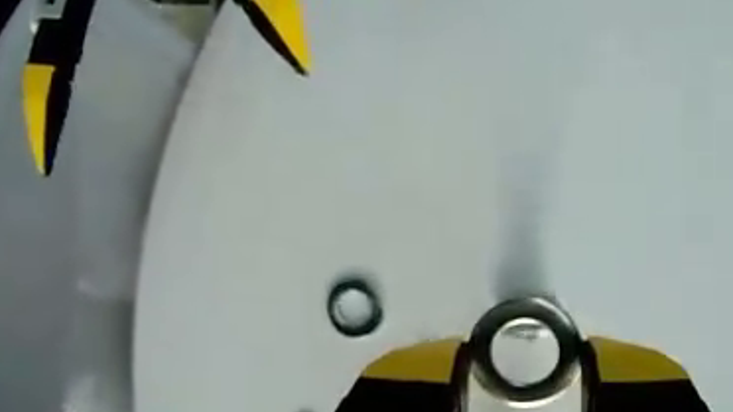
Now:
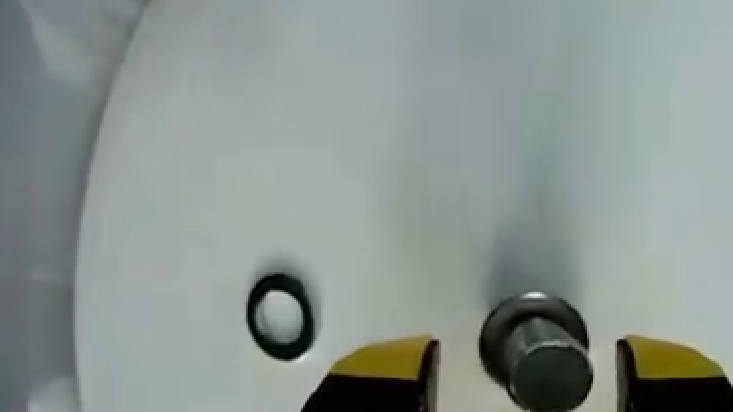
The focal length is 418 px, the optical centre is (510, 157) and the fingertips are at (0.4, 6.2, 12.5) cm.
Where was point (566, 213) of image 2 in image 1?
[547, 238]
